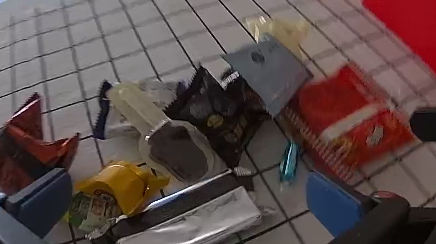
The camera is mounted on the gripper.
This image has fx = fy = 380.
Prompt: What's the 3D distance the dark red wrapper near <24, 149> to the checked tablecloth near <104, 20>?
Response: My estimate is 238 mm.

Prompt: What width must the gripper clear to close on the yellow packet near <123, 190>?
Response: That'd be about 36 mm.

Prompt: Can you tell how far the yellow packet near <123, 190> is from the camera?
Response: Depth: 258 mm.

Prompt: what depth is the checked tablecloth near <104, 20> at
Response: 456 mm from the camera.

